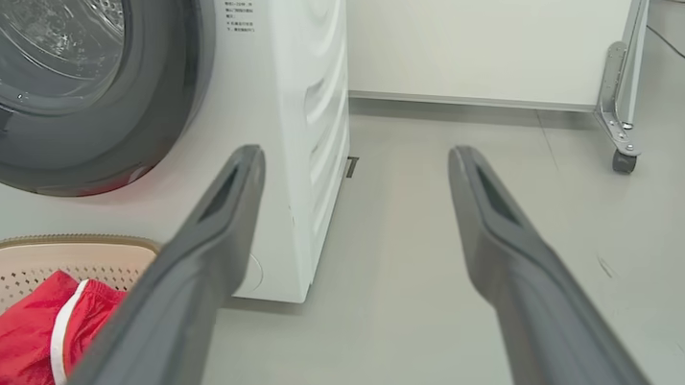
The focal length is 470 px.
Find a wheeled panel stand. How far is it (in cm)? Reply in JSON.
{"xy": [617, 56], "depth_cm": 94.7}
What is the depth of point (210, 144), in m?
0.526
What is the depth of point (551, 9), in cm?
92.6
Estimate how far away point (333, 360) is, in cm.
59.3
